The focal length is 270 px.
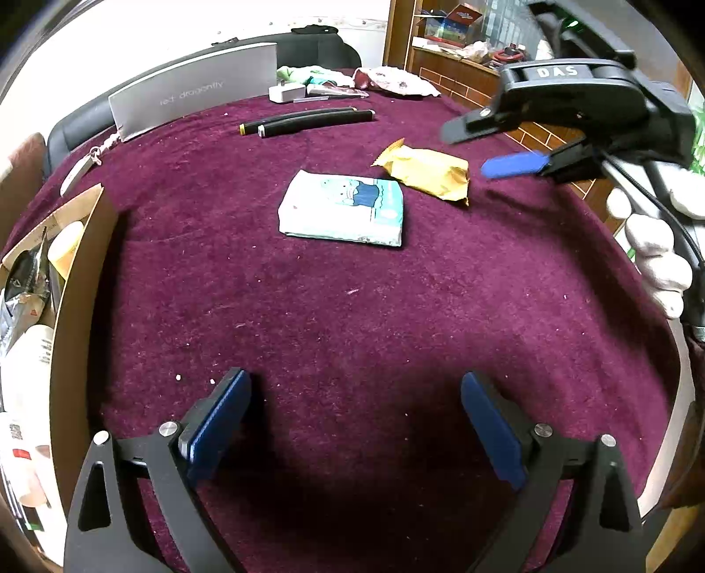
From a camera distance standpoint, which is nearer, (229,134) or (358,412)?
(358,412)

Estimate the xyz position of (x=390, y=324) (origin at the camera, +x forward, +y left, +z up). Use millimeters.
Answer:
(132, -18, -12)

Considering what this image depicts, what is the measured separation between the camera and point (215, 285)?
0.446 feet

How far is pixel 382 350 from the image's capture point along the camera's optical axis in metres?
0.124

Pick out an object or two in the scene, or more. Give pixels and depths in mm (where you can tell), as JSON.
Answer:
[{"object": "box", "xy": [74, 318]}, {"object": "tissue pack", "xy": [344, 214], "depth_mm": 150}]

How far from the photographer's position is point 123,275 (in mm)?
134

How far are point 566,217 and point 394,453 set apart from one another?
284 millimetres

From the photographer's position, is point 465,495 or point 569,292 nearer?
point 465,495

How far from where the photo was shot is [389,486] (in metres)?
0.090

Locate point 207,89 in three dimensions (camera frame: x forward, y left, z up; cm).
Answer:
(27.2, 22.1, 31.8)

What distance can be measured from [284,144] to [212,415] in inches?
9.74

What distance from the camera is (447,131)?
13.8cm

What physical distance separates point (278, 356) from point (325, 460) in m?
0.051

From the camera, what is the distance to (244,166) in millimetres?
204

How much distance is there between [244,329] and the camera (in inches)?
4.87

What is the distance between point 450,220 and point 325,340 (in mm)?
126

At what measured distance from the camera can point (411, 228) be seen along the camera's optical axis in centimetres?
17.2

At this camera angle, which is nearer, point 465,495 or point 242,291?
point 465,495
